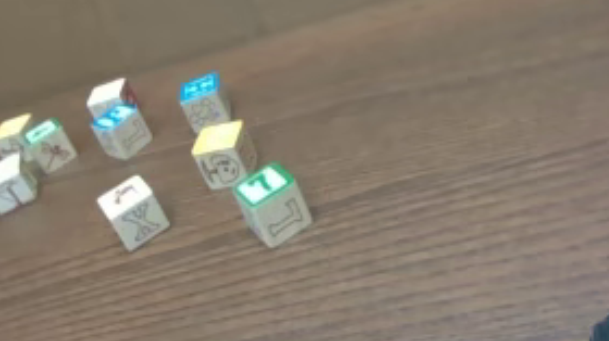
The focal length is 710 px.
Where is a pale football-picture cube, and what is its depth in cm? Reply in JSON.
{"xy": [131, 207], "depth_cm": 43.1}
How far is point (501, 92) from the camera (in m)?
0.439
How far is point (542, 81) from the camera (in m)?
0.431
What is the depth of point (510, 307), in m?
0.302
